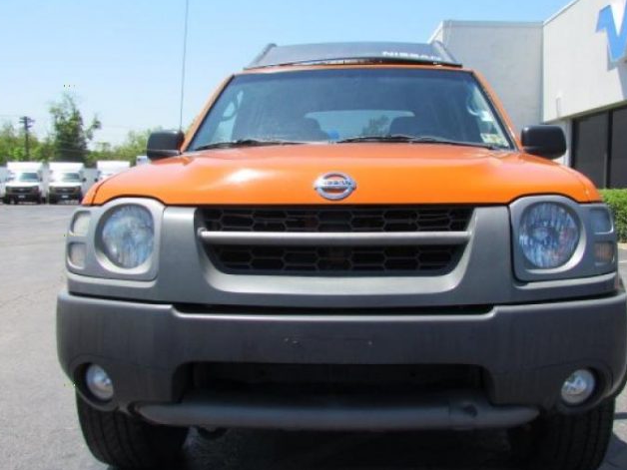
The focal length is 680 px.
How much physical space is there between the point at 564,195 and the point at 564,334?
0.50m

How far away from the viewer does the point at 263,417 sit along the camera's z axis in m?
2.15

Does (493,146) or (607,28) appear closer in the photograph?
(493,146)

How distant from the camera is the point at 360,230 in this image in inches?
89.3

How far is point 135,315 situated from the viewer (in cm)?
222

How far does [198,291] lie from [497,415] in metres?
1.04

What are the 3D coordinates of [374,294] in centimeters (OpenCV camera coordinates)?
(20, 19, 215)

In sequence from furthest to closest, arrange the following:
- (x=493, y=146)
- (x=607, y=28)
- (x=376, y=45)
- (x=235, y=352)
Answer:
(x=607, y=28), (x=376, y=45), (x=493, y=146), (x=235, y=352)

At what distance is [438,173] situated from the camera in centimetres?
234

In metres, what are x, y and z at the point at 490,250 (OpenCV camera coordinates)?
(0.58, 0.05, 2.18)

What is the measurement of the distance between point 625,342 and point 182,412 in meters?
1.50

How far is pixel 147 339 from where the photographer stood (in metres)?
2.20

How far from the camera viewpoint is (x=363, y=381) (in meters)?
2.25

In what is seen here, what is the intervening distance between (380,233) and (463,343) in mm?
452

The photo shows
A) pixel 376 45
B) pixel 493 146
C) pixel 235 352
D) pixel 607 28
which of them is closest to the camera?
pixel 235 352

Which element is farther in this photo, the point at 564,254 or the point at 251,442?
the point at 251,442

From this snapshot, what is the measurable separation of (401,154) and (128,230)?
1.07 metres

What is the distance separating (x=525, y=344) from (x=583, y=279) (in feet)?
1.09

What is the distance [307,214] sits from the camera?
2297mm

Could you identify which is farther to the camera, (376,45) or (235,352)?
(376,45)

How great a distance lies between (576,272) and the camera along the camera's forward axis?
2.24 metres

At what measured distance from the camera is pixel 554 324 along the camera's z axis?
213cm

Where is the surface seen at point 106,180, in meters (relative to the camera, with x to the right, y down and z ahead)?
(-0.80, -0.21, 2.66)
